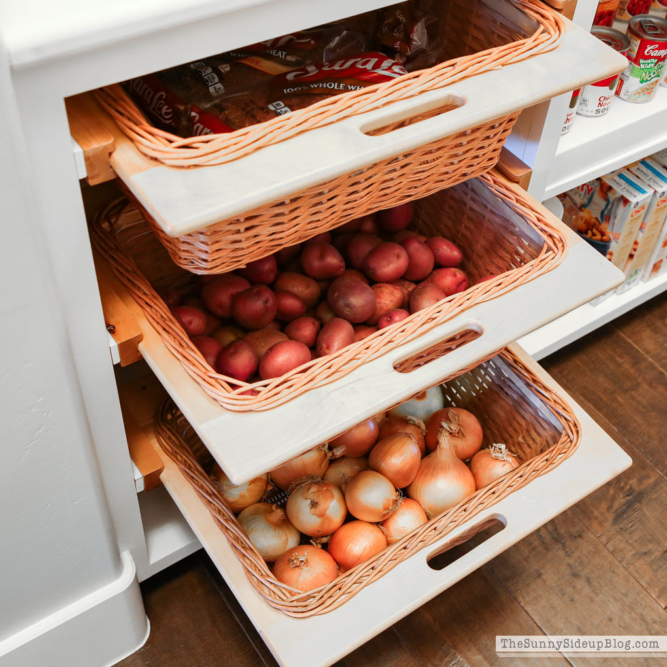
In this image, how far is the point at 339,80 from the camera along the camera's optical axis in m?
0.79

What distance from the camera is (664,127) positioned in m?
1.19

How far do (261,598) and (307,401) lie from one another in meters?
0.28

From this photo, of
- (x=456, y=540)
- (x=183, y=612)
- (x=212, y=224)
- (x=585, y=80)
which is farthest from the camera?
(x=183, y=612)

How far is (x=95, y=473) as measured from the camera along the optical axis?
0.81m

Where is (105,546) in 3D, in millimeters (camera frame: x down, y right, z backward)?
(254, -272, -902)

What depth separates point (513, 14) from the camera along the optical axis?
0.80 m

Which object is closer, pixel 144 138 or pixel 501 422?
pixel 144 138

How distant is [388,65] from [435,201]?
26 cm

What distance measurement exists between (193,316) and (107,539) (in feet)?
0.94

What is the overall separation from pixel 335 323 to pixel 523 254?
248 mm

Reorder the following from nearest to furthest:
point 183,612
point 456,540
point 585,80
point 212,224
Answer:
point 212,224 → point 585,80 → point 456,540 → point 183,612

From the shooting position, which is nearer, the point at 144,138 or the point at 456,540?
the point at 144,138

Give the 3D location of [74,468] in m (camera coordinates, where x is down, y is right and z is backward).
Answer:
(0.14, -0.27, -0.78)

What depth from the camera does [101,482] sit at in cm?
83

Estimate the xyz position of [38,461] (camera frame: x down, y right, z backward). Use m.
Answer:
(0.13, -0.29, -0.74)

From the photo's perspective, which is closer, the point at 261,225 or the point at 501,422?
the point at 261,225

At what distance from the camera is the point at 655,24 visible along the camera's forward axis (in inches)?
44.2

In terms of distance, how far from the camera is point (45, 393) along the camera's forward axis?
0.69 m

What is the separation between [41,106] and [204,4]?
0.14 m

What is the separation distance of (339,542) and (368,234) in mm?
387

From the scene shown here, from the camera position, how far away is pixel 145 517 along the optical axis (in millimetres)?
1049

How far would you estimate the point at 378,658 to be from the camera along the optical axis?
108cm
